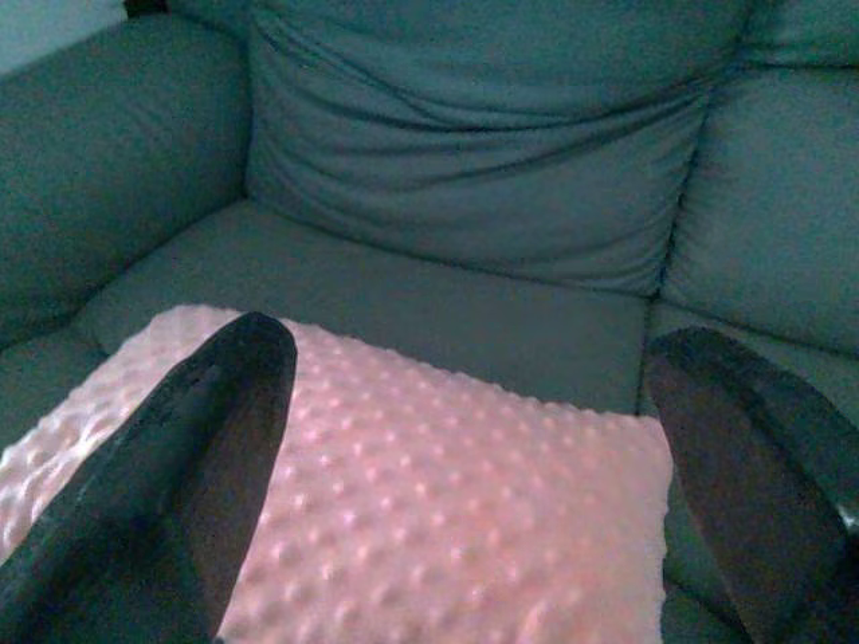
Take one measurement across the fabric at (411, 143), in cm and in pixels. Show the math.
Real span ≈ 48.3 cm
Edges: (253, 142), (693, 147)
Apparent span = √((693 - 253)² + (147 - 142)²) = 440 px
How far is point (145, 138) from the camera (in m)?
0.568
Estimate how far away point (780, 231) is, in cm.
48.8
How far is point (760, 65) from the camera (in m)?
0.491
